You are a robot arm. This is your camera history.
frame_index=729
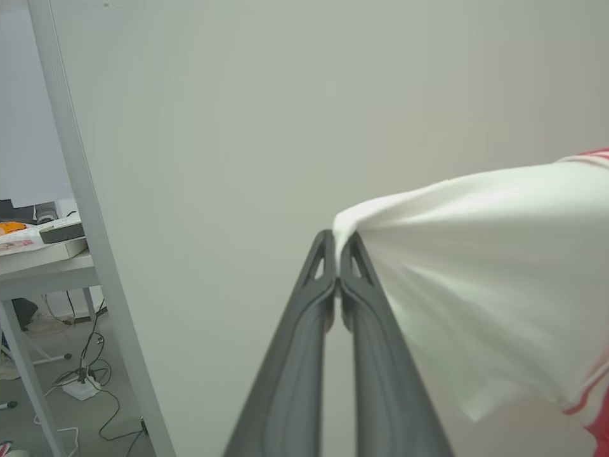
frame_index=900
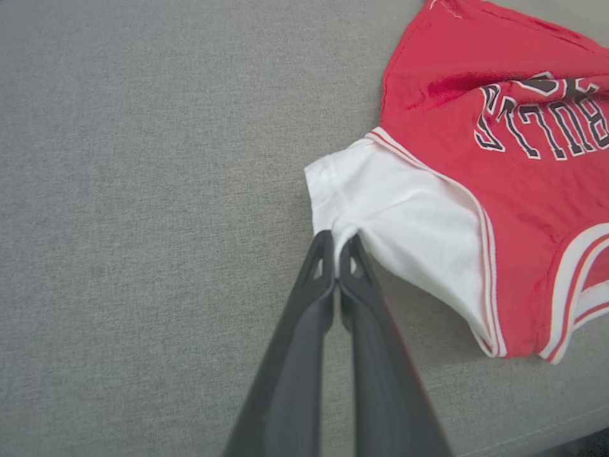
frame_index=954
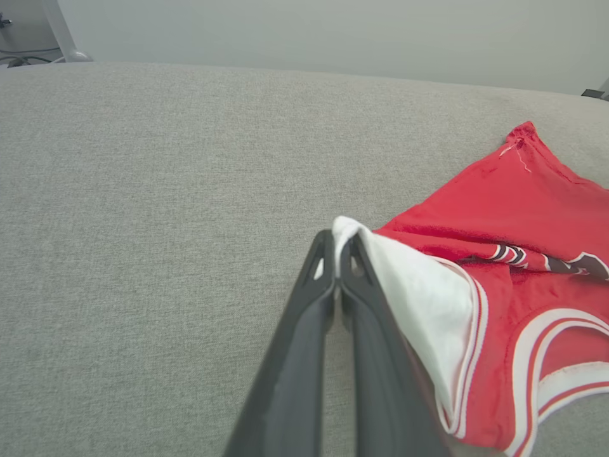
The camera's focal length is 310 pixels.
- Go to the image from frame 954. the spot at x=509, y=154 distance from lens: 12 inches
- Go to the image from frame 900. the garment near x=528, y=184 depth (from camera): 9 inches
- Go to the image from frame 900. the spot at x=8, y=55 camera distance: 10 inches
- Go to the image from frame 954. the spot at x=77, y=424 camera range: 6 inches
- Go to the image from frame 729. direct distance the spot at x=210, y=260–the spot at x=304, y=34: 9 inches
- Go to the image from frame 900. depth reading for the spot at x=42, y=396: 6 inches
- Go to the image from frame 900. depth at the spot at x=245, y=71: 10 inches
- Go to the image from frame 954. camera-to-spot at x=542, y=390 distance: 8 inches
